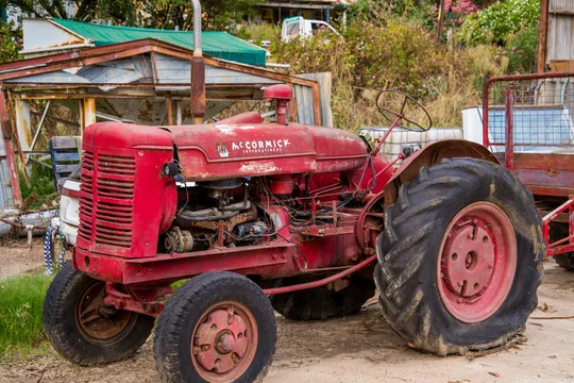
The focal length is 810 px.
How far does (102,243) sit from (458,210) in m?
2.24

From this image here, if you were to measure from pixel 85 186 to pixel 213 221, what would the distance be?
79cm

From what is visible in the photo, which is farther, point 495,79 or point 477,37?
point 477,37

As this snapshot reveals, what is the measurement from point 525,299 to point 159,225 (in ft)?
8.69

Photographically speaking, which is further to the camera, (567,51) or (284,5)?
(284,5)

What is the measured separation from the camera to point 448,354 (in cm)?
532

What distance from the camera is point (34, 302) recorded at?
608 cm

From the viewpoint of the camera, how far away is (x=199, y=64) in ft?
20.1

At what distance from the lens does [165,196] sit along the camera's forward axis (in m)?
4.66

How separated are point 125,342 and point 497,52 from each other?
16.5m

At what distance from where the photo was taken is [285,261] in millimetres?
5174

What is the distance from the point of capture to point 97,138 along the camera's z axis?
15.4ft

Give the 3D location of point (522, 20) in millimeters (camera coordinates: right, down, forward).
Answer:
(6320, -4580, 21918)

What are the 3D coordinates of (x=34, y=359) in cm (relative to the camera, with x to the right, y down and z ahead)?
(-170, 113, 547)

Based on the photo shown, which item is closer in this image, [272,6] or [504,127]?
[504,127]

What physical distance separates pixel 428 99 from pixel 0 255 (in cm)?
1081

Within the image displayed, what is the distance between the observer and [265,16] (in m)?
31.1

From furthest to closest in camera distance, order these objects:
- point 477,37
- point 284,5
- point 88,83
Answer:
point 284,5
point 477,37
point 88,83

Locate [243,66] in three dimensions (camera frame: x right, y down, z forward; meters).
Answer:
(-0.71, -2.06, 13.42)

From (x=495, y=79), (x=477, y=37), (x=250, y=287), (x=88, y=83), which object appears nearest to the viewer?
(x=250, y=287)

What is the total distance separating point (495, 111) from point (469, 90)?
31.2 feet

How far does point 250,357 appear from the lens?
180 inches

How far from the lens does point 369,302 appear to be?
6.97 m
